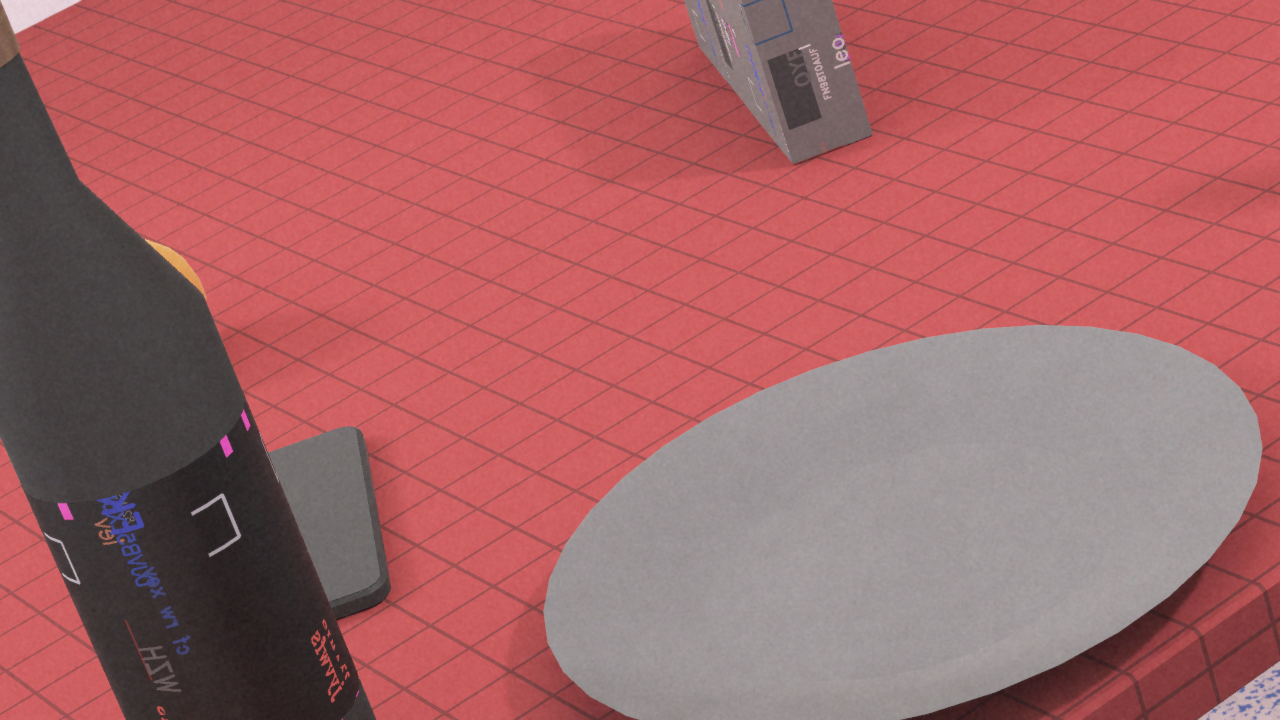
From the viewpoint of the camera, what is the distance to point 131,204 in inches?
67.65

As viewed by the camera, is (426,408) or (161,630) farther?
(426,408)

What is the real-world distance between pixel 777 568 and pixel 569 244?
1.123ft

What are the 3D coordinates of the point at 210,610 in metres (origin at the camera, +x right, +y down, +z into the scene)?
(-0.135, 0.079, 1.088)

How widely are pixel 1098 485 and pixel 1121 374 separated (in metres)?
0.056

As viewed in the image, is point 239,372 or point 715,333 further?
point 239,372

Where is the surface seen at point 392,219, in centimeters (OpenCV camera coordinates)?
(-11.5, -6.5, 159.7)

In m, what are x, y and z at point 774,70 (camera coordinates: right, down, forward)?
(0.058, -0.125, 1.491)

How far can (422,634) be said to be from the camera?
4.086ft

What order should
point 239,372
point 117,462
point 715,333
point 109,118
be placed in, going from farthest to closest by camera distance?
1. point 109,118
2. point 239,372
3. point 715,333
4. point 117,462

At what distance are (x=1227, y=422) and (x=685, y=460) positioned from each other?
207 mm

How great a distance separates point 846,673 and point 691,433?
0.170 metres

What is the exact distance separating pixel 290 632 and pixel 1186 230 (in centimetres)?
42.4

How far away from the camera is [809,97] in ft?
4.919

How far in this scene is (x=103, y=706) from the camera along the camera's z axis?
127.1 cm

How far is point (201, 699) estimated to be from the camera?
1100 mm

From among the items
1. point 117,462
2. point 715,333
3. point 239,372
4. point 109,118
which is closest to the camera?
point 117,462

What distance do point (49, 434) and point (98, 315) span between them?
0.041 metres

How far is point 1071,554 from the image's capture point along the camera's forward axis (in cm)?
115.0

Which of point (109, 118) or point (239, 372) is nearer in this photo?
point (239, 372)

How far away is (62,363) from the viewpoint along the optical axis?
1.051m

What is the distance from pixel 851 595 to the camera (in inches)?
46.07

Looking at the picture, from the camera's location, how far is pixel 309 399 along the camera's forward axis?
57.15 inches
